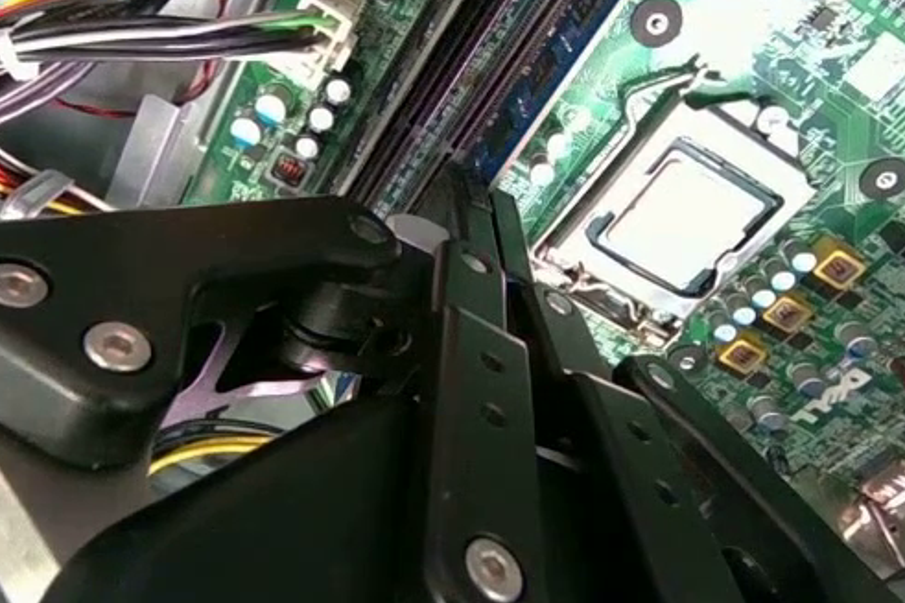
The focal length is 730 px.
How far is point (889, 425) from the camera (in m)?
0.232
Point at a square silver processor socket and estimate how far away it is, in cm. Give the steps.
Pixel: (693, 198)
Opposite edges: (612, 292), (755, 125)
Size in pixels = √((755 − 612)² + (292 − 125)²) = 220 px
True size ≈ 5.8 cm
Depth = focal length × true size / size in pixels = 730 × 5.8 / 220 = 19.2 cm
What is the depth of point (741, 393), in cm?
23.1
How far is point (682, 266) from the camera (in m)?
0.201
